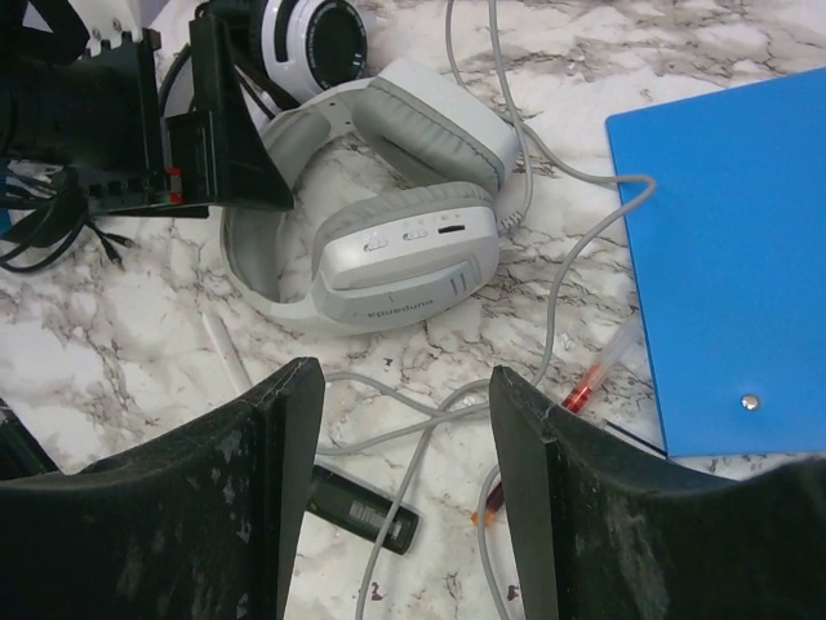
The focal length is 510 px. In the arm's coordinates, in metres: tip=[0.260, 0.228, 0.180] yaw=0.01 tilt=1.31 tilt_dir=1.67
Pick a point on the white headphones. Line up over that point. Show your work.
White headphones: pixel (403, 255)
Where the gripper would land: (503, 459)
Error right in the image: about -0.026 m
Error up in the image: about 0.089 m
Image right, in the arm's axes = (cos(yaw), sin(yaw)) = (cos(0.01), sin(0.01)) = (1.000, 0.010)
Image up, in the arm's axes = (-sin(yaw), cos(yaw)) = (-0.010, 1.000)
Move = error right * image right + error up * image up = -0.026 * (1.000, 0.010) + 0.089 * (-0.010, 1.000) = (-0.027, 0.089) m
New position = tip + move = (0.260, 0.228) + (-0.027, 0.089) = (0.233, 0.317) m
Length of the move = sqrt((-0.027)^2 + 0.089^2) = 0.093 m
Lined up before the move (within 0.02 m)? 0.093 >= 0.02, so no
